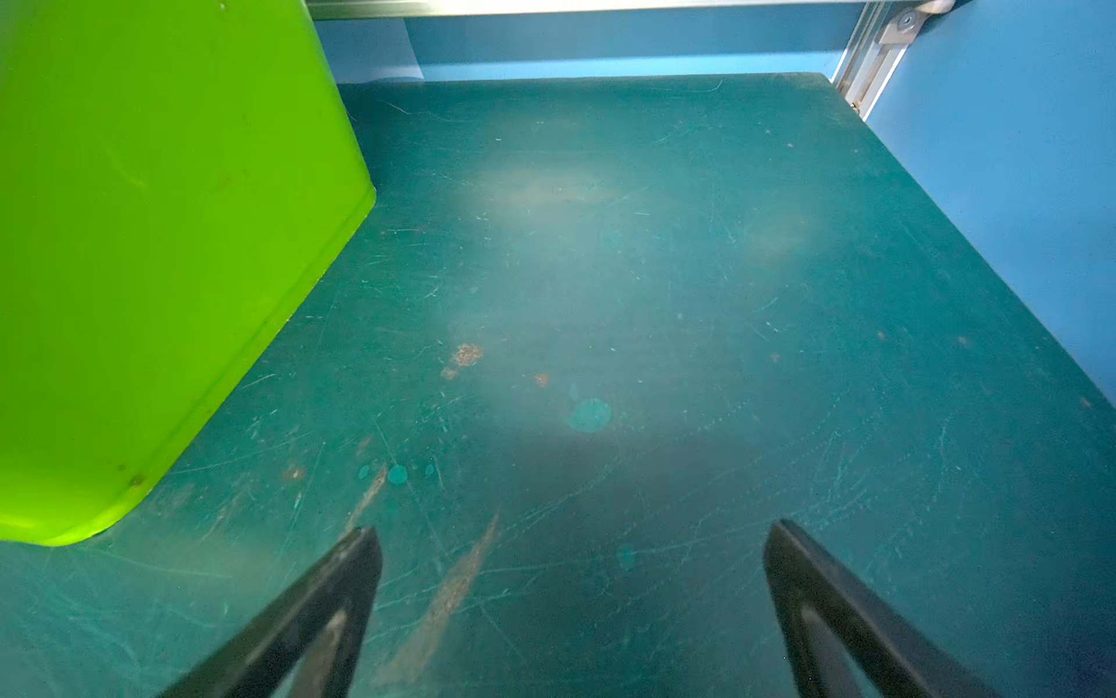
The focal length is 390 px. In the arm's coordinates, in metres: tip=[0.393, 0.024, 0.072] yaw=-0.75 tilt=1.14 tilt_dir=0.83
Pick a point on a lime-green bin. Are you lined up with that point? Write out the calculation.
Lime-green bin: pixel (188, 195)
Going straight down, the gripper lands at: (558, 586)
Offset right in the image ≈ -0.141 m
Offset up in the image ≈ 0.112 m
Image right, in the arm's axes = (cos(yaw), sin(yaw)) = (cos(-0.75), sin(-0.75)) = (0.732, -0.682)
Image up, in the arm's axes = (-sin(yaw), cos(yaw)) = (0.682, 0.732)
Move = offset right × image right + offset up × image up = -0.141 × (0.732, -0.682) + 0.112 × (0.682, 0.732) = (-0.027, 0.178) m
Target = tip + move = (0.393, 0.024) + (-0.027, 0.178) = (0.366, 0.202) m
Distance to move = √((-0.027)² + 0.178²) = 0.180 m
Lined up (within 0.02 m)? 0.180 ≥ 0.02, so no
